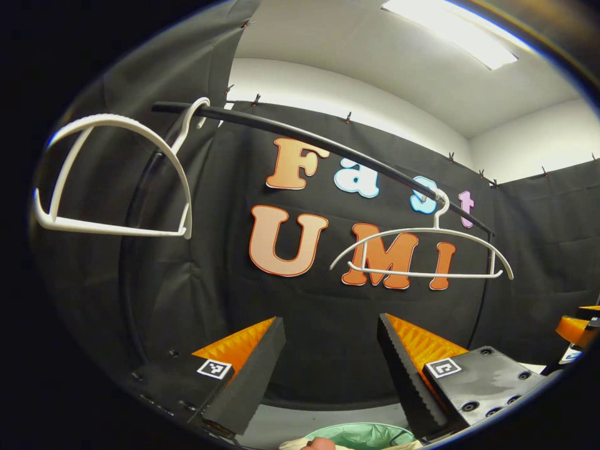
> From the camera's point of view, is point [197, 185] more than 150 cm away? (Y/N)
N.
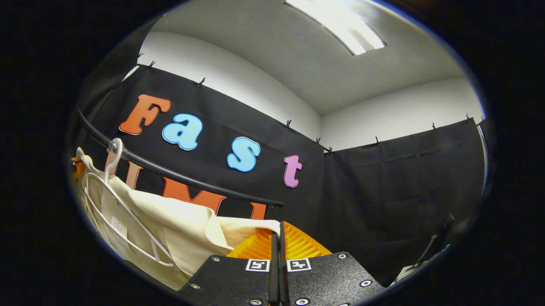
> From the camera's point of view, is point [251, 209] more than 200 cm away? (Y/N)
N.
